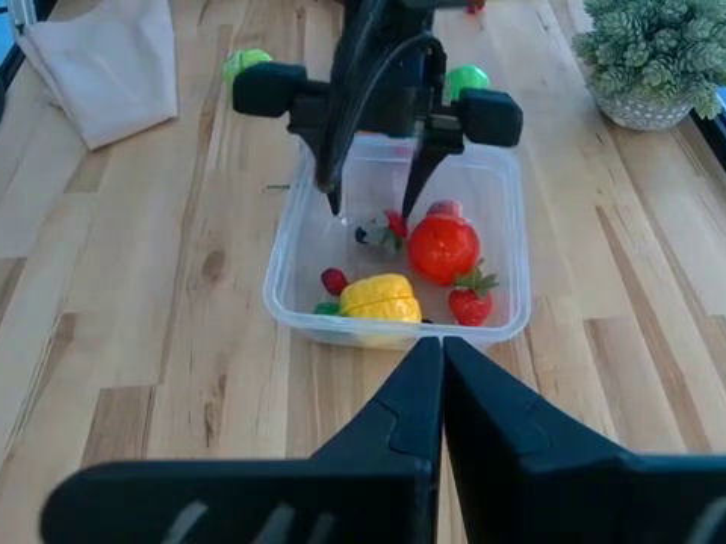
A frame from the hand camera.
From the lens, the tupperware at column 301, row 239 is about 37.6 centimetres away.
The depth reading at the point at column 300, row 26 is 60.4 centimetres.
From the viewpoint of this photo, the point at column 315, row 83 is 31.4 centimetres away.
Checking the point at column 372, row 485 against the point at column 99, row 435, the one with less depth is the point at column 372, row 485.
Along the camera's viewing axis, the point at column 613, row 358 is 34.5 centimetres out.
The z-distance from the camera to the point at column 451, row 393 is 8.7 centimetres.
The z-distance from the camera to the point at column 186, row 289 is 39.8 centimetres.
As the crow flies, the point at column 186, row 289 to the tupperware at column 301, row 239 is 10.3 centimetres.
